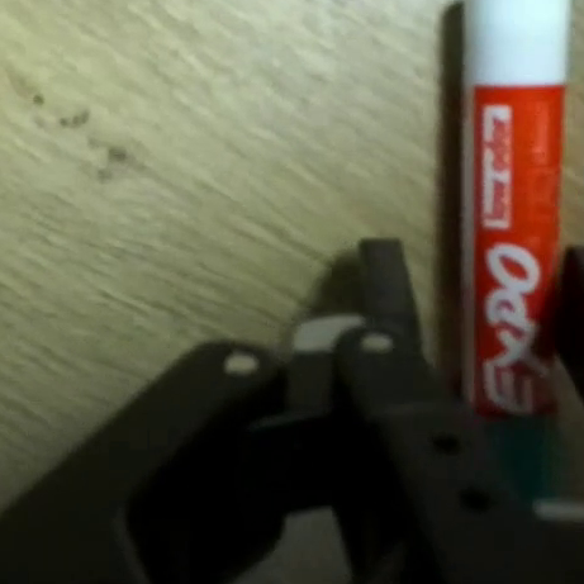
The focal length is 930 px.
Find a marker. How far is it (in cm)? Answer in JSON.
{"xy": [514, 205], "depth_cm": 17.0}
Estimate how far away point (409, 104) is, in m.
0.182
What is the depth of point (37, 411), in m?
0.191
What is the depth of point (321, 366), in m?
0.130
